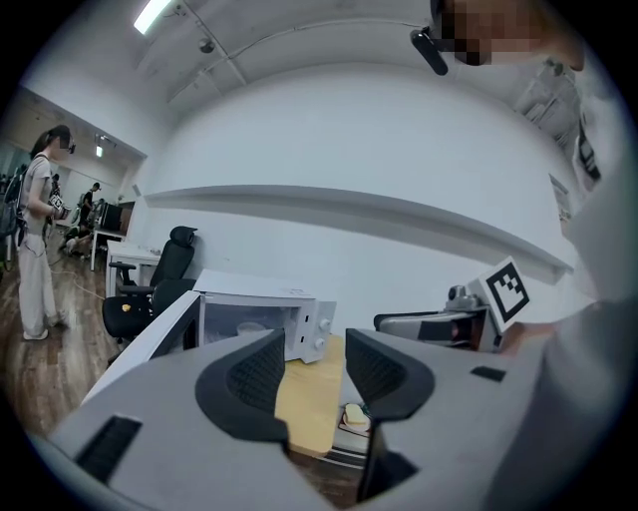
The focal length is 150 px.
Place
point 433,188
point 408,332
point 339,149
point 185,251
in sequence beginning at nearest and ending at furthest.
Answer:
point 408,332 < point 433,188 < point 339,149 < point 185,251

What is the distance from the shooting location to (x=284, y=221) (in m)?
0.949

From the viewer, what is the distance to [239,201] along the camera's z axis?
1067mm

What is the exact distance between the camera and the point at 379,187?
25.96 inches

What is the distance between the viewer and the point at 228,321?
55.2cm

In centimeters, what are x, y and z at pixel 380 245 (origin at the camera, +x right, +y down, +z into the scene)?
(33.7, -5.8, 79.1)

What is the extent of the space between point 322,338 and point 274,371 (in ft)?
1.521

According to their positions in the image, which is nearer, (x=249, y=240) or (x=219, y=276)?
(x=219, y=276)

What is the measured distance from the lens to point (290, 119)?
2.809 feet

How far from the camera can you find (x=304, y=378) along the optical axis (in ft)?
1.354

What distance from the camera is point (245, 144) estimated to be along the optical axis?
3.061 ft

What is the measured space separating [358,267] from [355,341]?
0.735 metres

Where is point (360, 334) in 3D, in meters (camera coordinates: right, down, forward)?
(0.030, 0.058, 0.101)

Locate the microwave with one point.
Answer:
[261, 322]

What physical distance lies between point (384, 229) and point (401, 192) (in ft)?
0.738

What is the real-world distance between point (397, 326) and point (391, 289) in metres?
0.678

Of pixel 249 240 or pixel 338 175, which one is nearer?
pixel 338 175

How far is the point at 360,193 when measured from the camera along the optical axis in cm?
69.2
